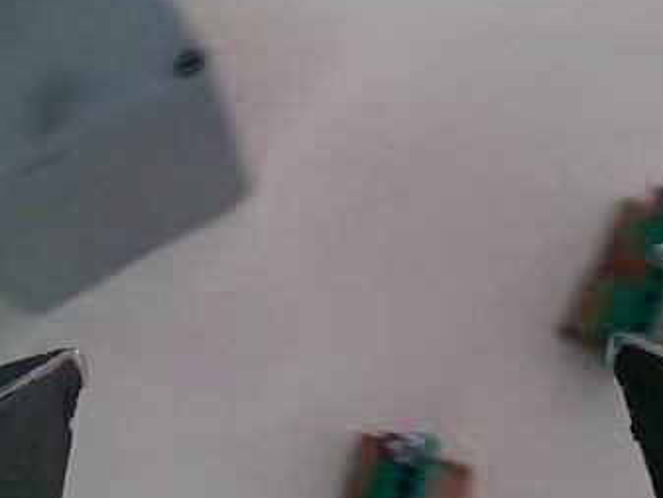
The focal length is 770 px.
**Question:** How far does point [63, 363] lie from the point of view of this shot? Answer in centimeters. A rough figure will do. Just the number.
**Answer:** 9

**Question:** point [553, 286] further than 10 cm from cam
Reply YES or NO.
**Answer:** YES

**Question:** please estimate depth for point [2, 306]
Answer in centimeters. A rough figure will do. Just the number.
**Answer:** 20

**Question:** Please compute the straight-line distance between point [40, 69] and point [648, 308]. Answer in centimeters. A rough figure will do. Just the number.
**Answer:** 14

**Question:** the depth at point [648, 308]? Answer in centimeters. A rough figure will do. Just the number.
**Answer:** 18

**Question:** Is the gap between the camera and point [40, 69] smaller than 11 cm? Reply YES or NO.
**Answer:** NO

